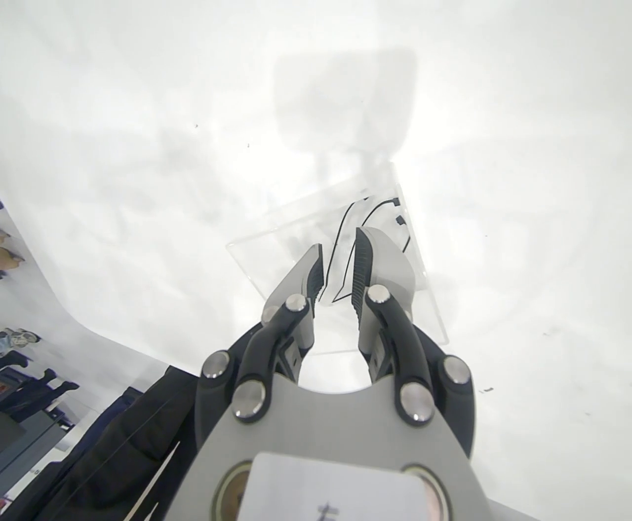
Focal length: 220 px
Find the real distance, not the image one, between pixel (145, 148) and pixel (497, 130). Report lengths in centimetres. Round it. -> 20 centimetres.
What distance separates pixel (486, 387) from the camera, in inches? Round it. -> 7 inches.
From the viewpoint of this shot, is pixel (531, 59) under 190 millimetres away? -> Yes.
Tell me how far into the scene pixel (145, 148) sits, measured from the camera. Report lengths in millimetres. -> 144 millimetres.
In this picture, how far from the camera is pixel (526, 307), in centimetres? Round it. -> 14 centimetres.
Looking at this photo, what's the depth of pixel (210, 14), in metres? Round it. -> 0.10 metres.
